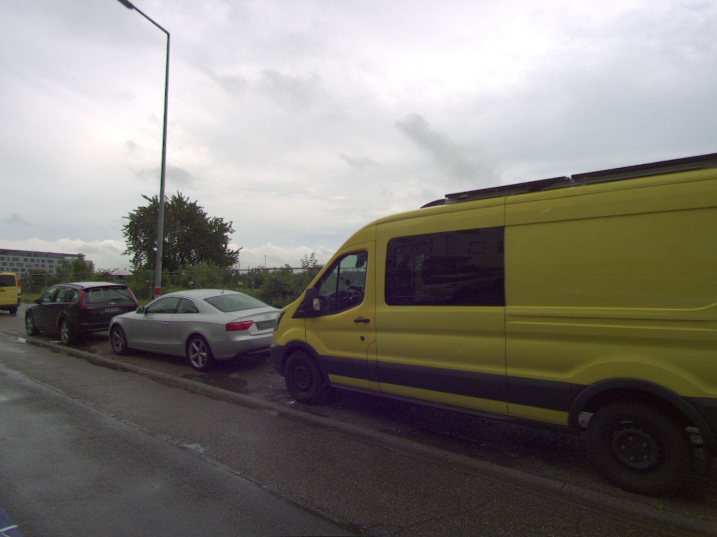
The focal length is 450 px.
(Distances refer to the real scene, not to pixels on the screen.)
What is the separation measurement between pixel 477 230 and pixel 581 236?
2.99ft

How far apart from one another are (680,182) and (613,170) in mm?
508

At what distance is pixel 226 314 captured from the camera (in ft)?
25.3

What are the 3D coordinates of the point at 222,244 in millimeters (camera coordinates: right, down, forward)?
(-15162, -2627, 48726)

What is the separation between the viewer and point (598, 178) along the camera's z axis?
383 centimetres

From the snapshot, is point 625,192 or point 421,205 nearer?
point 625,192

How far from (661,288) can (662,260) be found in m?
0.21

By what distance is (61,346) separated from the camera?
1032cm

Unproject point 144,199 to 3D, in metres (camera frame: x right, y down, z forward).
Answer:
(-24.57, -7.70, 49.46)

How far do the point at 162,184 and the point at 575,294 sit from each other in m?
11.1

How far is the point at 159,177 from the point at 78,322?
4190 mm

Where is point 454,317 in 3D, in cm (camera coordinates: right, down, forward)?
(94, 47, 447)

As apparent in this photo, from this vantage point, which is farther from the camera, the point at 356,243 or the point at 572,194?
the point at 356,243

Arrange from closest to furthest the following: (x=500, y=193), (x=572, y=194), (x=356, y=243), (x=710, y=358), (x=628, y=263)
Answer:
1. (x=710, y=358)
2. (x=628, y=263)
3. (x=572, y=194)
4. (x=500, y=193)
5. (x=356, y=243)

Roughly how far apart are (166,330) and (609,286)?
721 centimetres

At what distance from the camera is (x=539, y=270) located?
13.1 feet

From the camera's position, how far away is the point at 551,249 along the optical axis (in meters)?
3.98

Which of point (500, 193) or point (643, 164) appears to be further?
point (500, 193)

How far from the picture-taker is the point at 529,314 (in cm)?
405

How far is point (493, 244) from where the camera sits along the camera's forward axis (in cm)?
423

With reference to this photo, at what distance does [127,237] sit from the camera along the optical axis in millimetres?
49391

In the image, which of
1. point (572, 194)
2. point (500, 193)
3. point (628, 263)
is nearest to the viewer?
point (628, 263)

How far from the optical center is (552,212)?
398cm
